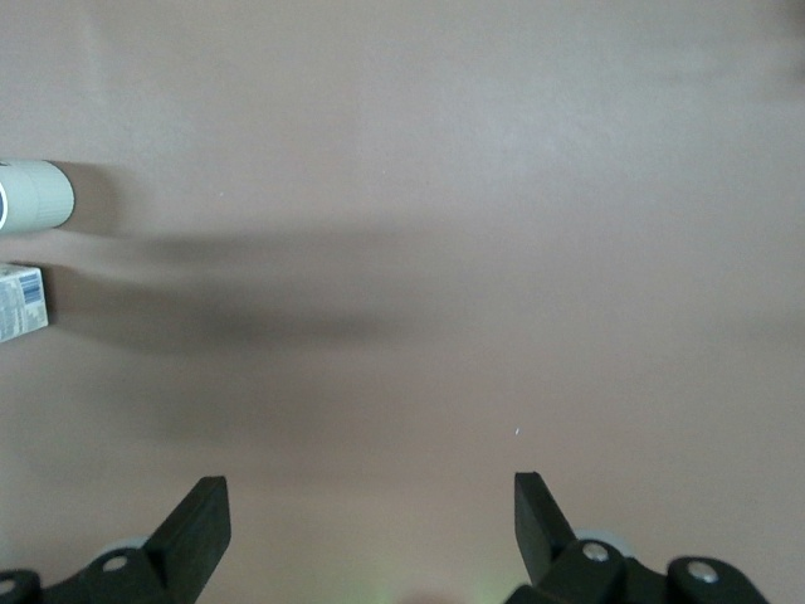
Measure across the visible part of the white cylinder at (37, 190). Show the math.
Actual size ≈ 7.6 cm
Edges: (37, 160), (37, 229)
Size in pixels = 229 - 160 = 69 px
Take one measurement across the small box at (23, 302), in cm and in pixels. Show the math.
Actual size ≈ 7.4 cm
Edges: (23, 267), (23, 334)
Size in pixels = 334 - 267 = 67 px
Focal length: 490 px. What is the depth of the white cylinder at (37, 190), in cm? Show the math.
Depth = focal length × actual size / size in pixels = 490 × 7.6 / 69 = 54.0 cm
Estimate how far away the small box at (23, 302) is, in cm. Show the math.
Depth = focal length × actual size / size in pixels = 490 × 7.4 / 67 = 54.1 cm
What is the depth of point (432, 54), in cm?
48.1
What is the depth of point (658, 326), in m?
0.533
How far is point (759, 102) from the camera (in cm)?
46.6
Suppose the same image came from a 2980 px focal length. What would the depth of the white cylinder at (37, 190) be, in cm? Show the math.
Depth = focal length × actual size / size in pixels = 2980 × 7.6 / 69 = 328.2 cm
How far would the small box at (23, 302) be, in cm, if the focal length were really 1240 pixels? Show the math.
Depth = focal length × actual size / size in pixels = 1240 × 7.4 / 67 = 137.0 cm
